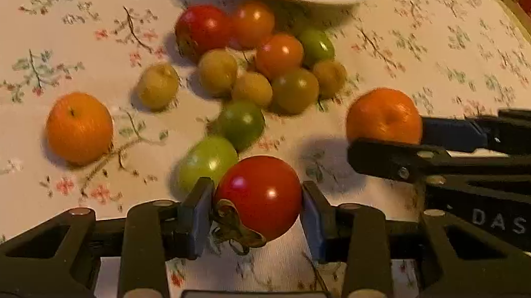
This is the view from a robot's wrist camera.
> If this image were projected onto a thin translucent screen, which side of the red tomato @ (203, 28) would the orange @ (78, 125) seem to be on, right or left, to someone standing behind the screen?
right
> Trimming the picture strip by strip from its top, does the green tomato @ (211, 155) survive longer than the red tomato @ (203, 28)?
yes
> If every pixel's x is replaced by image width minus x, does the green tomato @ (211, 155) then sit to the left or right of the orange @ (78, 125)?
left
